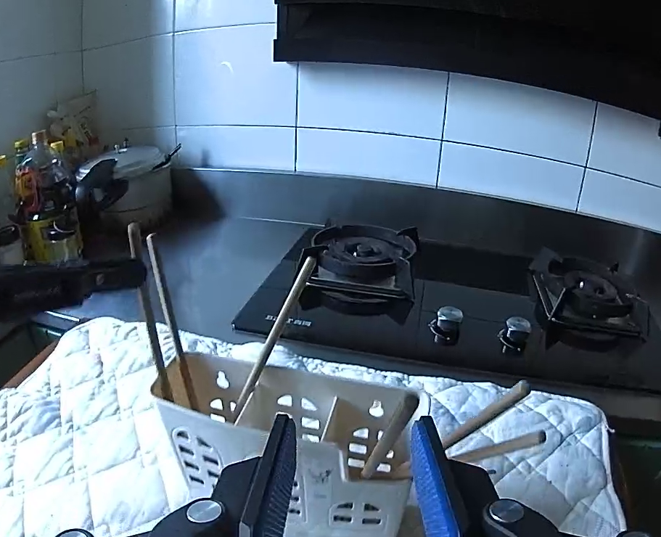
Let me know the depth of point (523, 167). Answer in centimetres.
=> 89.9 cm
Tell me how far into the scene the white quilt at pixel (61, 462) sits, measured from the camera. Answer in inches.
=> 14.9 in
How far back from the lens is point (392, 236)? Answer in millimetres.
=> 851 mm
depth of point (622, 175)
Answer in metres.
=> 0.833 m
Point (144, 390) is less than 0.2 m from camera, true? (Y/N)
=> N
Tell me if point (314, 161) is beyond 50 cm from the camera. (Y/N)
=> Y
